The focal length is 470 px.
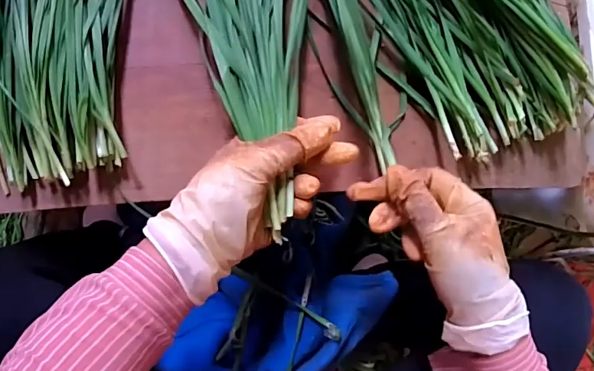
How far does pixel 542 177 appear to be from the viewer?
469mm

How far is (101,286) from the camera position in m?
0.28

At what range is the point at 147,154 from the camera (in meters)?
0.40

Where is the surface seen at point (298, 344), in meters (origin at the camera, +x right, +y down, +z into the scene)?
(0.000, 0.168, 0.481)

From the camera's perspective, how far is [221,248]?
30.2 cm

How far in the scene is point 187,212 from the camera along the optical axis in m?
0.30

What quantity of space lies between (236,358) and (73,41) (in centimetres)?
38.7

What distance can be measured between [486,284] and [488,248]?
2.4 centimetres

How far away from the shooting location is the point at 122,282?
0.27 m

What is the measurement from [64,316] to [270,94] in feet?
0.71

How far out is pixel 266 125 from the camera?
35.1 cm

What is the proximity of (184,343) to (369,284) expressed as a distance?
0.23 meters

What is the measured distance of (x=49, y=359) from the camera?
239 millimetres

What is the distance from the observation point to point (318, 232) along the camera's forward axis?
65.8cm

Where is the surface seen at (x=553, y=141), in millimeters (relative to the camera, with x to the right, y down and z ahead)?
(285, -57, 472)

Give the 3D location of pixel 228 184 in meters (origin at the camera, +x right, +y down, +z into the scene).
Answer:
(-0.045, -0.001, 0.307)
